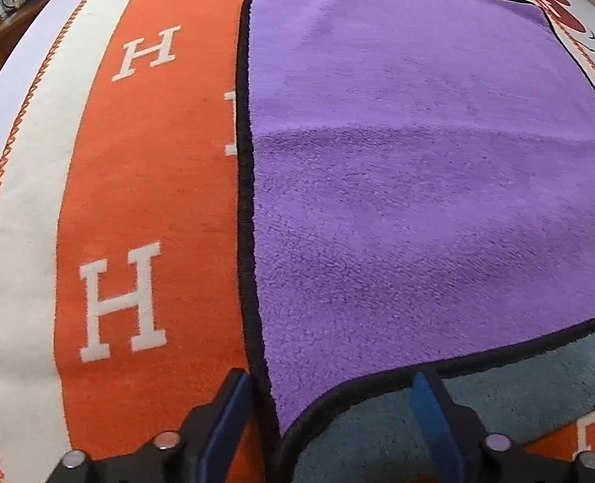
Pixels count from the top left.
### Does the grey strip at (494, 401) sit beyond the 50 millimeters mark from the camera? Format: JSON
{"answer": true}

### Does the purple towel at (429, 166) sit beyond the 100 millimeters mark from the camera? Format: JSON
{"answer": true}

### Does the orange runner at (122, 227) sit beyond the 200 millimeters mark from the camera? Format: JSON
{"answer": false}

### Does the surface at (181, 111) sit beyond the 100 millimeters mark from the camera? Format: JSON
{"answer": true}

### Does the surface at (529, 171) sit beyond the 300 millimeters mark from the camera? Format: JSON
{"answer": false}

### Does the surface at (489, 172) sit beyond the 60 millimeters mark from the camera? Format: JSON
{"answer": true}

